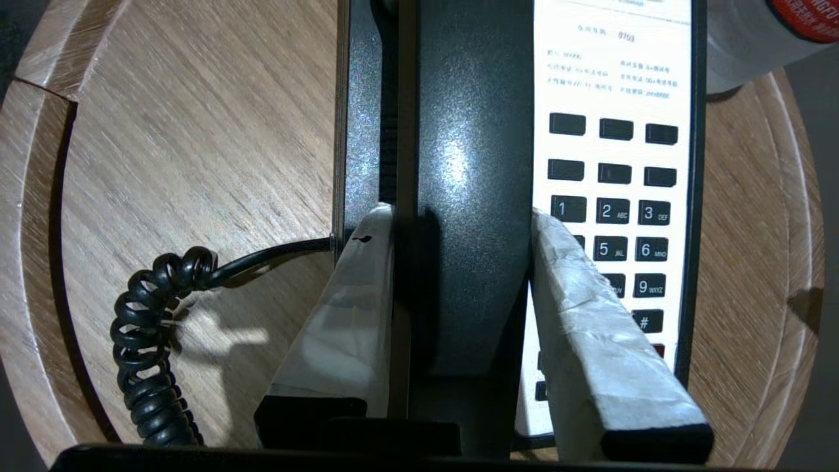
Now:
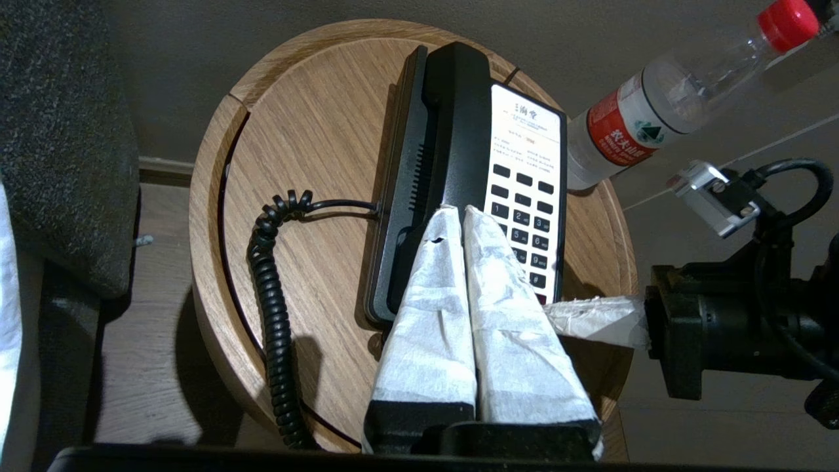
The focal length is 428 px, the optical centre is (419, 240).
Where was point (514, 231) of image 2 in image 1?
[598, 242]
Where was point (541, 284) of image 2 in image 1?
[656, 327]
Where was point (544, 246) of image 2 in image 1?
[660, 256]
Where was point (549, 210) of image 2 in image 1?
[669, 179]
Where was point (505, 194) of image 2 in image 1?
[577, 172]
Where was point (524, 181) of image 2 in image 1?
[617, 134]
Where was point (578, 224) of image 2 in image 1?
[715, 157]
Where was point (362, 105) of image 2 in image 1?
[291, 27]
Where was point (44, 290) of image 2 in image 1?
hidden
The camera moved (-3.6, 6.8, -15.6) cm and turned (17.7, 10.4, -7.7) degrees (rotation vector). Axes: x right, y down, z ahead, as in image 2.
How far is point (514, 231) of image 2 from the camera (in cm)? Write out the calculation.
In image 1: (598, 242)
Lens distortion: small
Corrected for the turn = (598, 242) rotated by (-17.7, -10.4, 7.7) degrees = (509, 394)
Disparity in y = 394 − 231 = 163 px
Pixels from centre = 394 − 240 = 154 px
Depth = (focal length × move down − pixels from centre × move ahead) ÷ disparity = (428 × 6.8 − 154 × (-15.6)) ÷ 163 = (2910.4 − (-2402.4)) ÷ 163 = 5312.8 ÷ 163 = 32.6 cm
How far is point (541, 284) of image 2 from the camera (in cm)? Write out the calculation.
In image 1: (656, 327)
Lens distortion: small
Corrected for the turn = (656, 327) rotated by (-17.7, -10.4, 7.7) degrees = (562, 494)
Disparity in y = 494 − 284 = 210 px
Pixels from centre = 494 − 240 = 254 px
Depth = (focal length × move down − pixels from centre × move ahead) ÷ disparity = (428 × 6.8 − 254 × (-15.6)) ÷ 210 = (2910.4 − (-3962.4)) ÷ 210 = 6872.8 ÷ 210 = 32.7 cm
